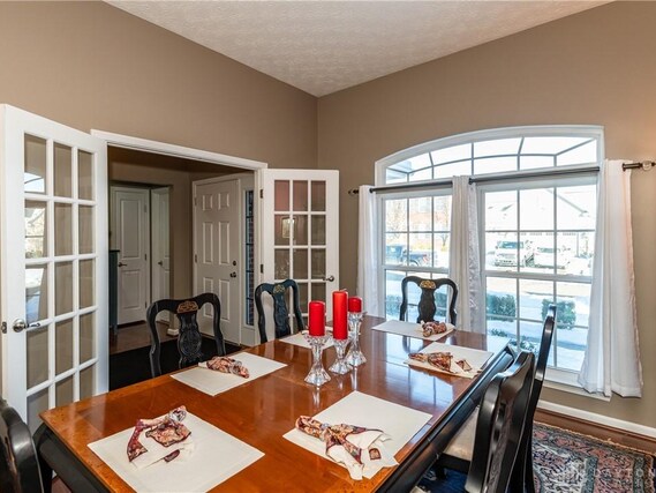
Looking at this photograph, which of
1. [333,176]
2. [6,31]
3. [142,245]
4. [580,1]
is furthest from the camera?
[142,245]

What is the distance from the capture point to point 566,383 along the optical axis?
292cm

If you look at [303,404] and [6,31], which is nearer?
[303,404]

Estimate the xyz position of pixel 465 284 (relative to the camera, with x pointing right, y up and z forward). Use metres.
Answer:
(1.16, -0.32, 3.22)

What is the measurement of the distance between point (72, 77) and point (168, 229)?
3.23m

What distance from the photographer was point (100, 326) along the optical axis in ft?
7.81

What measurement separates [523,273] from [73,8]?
3.81m

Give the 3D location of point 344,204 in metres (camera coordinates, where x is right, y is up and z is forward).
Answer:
(0.18, 0.47, 4.22)

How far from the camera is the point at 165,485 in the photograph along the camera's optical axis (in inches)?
34.8

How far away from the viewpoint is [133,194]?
5675 mm

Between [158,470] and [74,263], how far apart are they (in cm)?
173

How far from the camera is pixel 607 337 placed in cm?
265

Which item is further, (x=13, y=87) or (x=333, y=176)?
(x=333, y=176)

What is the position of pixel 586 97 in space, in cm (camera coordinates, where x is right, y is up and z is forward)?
(191, 110, 283)

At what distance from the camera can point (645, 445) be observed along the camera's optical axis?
2.53m

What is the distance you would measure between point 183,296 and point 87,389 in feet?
9.06

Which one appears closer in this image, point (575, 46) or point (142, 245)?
point (575, 46)

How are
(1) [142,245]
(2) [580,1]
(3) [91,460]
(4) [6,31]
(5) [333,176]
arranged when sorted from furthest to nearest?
(1) [142,245] > (5) [333,176] > (2) [580,1] > (4) [6,31] > (3) [91,460]

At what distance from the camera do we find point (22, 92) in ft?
6.94

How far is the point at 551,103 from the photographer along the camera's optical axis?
2974 millimetres

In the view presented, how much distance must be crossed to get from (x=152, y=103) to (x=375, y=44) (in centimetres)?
190

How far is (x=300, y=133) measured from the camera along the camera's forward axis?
13.8 ft

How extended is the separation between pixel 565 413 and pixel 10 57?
441 cm
